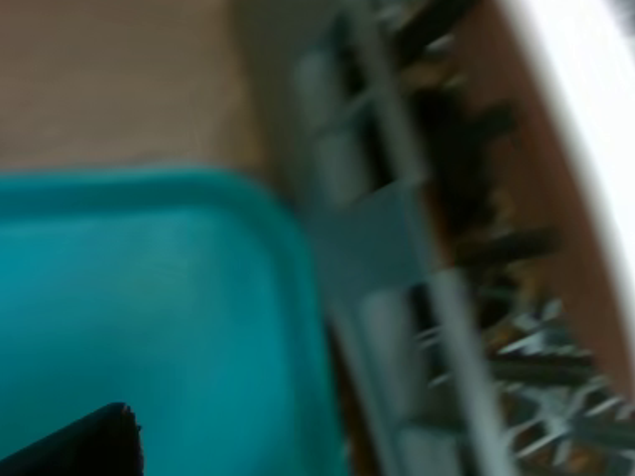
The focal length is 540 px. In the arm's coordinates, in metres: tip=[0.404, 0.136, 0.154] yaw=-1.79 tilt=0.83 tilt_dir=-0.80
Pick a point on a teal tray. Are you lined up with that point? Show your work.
Teal tray: pixel (76, 291)
Where the gripper would land if lowered straight down: (205, 392)
Error right in the picture: about -0.052 m
Error up in the picture: about 0.039 m
Picture right, in the arm's axes = (cos(yaw), sin(yaw)) = (cos(-1.79), sin(-1.79)) = (-0.217, -0.976)
Picture up, in the arm's axes = (-sin(yaw), cos(yaw)) = (0.976, -0.217)
Move = error right * picture right + error up * picture up = -0.052 * (-0.217, -0.976) + 0.039 * (0.976, -0.217) = (0.049, 0.042) m
Goal = tip + move = (0.404, 0.136) + (0.049, 0.042) = (0.453, 0.178) m
Length of the move = sqrt(0.049^2 + 0.042^2) = 0.065 m
Lined up (within 0.02 m)? 0.065 >= 0.02, so no
